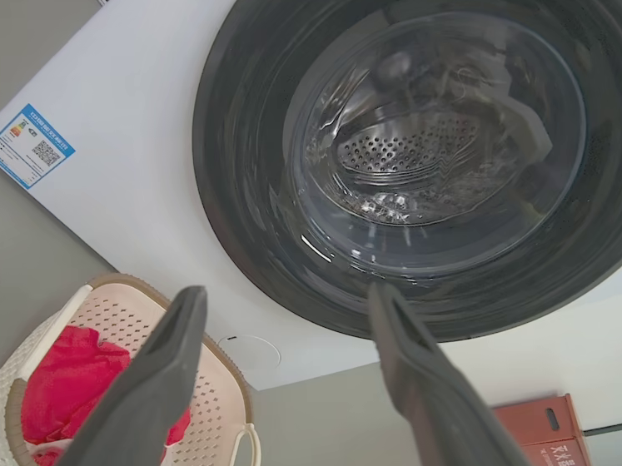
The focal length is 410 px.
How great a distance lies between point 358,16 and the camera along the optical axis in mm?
415

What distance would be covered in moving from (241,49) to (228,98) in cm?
5.2

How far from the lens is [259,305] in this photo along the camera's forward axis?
2.184 ft

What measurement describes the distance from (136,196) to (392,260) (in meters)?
0.381

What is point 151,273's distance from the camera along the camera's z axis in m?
0.663

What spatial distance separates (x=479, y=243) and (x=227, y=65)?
38.5 cm

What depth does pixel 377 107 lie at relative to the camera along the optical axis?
1.655ft

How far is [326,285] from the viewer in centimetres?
58.0

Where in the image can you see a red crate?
[543,441]

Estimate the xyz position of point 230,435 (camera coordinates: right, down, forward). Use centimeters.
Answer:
(-11.5, 28.8, 55.3)

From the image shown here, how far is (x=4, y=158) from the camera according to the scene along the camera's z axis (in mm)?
573

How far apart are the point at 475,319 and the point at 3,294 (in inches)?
24.93

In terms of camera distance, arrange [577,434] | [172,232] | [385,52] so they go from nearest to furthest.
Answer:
[385,52] → [172,232] → [577,434]

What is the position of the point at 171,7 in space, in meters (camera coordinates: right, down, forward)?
(-0.150, -0.242, 0.445)

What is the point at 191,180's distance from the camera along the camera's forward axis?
0.552m

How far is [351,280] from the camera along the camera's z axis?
1.923 ft

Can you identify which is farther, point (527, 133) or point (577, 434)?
point (577, 434)

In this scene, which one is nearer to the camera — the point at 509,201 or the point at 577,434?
the point at 509,201
